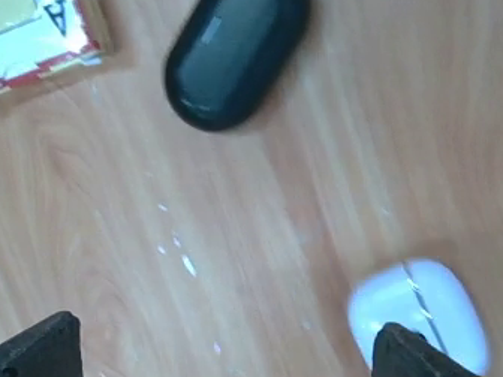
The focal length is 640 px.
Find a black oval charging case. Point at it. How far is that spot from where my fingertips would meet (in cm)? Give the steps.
Where the fingertips would meet: pixel (225, 330), depth ≈ 14.9 cm
Black oval charging case: pixel (241, 35), depth ≈ 22.1 cm
Ahead = object depth - fingertip depth = 22.1 - 14.9 = 7.2 cm
Right of the fingertips ≈ 0.3 cm
Down from the fingertips ≈ -9.3 cm
Straight-line distance = √(ahead² + right² + down²) = √(7.2² + 0.3² + (-9.3)²) = 11.8 cm
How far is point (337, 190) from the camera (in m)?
0.251
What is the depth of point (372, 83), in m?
0.239
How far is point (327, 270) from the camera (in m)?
0.260
